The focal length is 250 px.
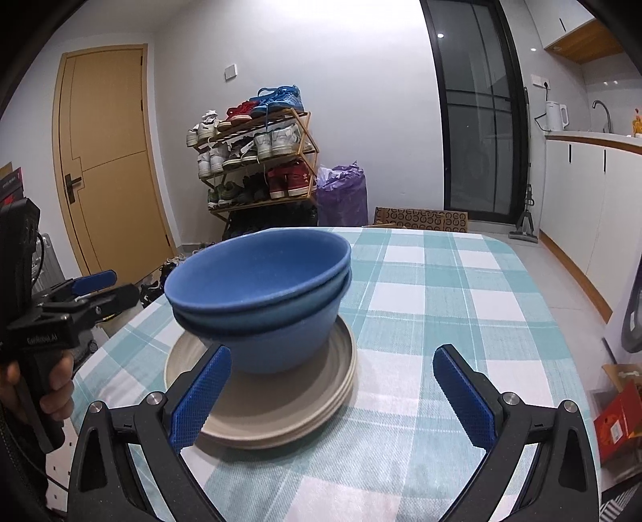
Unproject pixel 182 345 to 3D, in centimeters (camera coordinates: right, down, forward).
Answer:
(-17.1, 7.7, 23.5)

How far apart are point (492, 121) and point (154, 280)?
2.869 meters

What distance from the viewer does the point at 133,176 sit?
1.372 metres

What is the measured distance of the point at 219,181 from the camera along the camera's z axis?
140.5 cm

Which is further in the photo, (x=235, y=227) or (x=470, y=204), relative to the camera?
(x=470, y=204)

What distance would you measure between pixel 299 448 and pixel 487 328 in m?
0.253

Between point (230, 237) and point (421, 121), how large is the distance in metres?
1.228

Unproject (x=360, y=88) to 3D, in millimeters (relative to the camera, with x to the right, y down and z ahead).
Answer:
(140, -954, 967)

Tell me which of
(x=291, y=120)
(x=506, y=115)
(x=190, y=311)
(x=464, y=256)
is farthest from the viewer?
(x=506, y=115)

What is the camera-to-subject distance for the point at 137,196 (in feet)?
4.784

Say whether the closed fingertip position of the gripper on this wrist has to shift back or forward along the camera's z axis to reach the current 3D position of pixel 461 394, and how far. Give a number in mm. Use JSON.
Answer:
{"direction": "back", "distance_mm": 53}

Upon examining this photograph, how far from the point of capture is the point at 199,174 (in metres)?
1.142

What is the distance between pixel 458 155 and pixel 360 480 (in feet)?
6.481

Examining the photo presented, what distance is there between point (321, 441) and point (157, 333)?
0.313m

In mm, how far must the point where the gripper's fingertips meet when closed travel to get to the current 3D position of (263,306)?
47

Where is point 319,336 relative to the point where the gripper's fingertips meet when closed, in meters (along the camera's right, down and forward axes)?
(-0.012, 0.010, 0.062)

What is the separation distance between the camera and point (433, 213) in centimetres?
115.6

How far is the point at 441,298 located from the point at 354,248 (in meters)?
0.233

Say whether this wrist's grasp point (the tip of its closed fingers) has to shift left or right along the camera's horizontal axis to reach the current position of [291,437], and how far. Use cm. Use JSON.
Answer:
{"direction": "left", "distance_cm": 3.1}

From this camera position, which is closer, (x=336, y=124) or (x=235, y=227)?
(x=336, y=124)

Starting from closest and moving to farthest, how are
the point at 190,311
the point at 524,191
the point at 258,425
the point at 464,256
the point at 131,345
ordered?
the point at 190,311 < the point at 258,425 < the point at 131,345 < the point at 464,256 < the point at 524,191

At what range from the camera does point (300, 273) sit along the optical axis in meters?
0.272

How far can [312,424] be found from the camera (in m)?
0.159

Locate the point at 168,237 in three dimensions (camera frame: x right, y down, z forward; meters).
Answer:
(-1.478, -0.365, 1.834)

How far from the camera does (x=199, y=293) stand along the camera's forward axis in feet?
0.716

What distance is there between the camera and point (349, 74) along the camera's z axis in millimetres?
937

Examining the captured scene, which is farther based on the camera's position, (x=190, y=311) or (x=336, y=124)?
(x=336, y=124)
